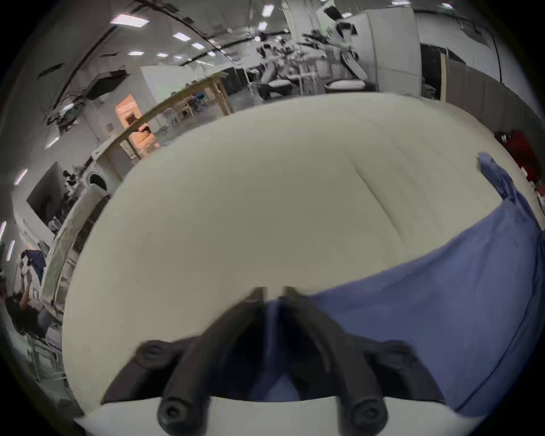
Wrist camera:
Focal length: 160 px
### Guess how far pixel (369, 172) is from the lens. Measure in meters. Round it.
Around 0.18 m.

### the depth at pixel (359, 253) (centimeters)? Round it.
Somewhere near 12 cm.

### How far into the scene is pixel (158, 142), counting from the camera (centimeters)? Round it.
Looks like 385 cm.

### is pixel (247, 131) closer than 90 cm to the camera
Yes.

